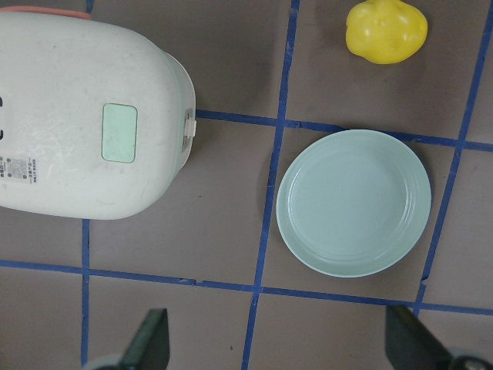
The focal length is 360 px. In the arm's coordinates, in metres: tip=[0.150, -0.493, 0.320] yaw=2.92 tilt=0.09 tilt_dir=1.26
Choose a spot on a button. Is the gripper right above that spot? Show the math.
Button: pixel (119, 117)
Where the gripper would land: (259, 184)
Error right in the image ≈ -0.110 m
Error up in the image ≈ 0.090 m
Image right, in the arm's axes = (cos(yaw), sin(yaw)) = (cos(2.92), sin(2.92)) = (-0.976, 0.220)
Image up, in the arm's axes = (-sin(yaw), cos(yaw)) = (-0.220, -0.976)
Move = error right × image right + error up × image up = -0.110 × (-0.976, 0.220) + 0.090 × (-0.220, -0.976) = (0.088, -0.112) m
Target = tip + move = (0.150, -0.493) + (0.088, -0.112) = (0.238, -0.605) m
Length of the move = √(0.088² + (-0.112)²) = 0.142 m
Lined up (within 0.02 m)? 0.142 ≥ 0.02, so no
